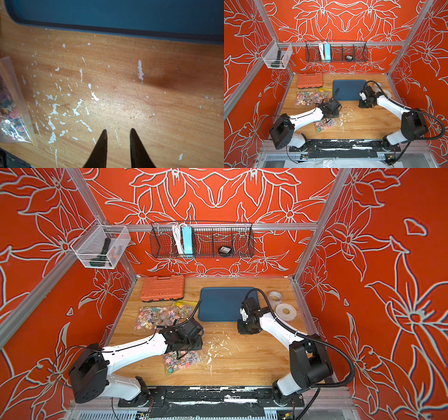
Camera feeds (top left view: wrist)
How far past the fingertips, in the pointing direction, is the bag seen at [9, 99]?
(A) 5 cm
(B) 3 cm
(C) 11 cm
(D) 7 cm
C
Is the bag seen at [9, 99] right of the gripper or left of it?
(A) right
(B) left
B
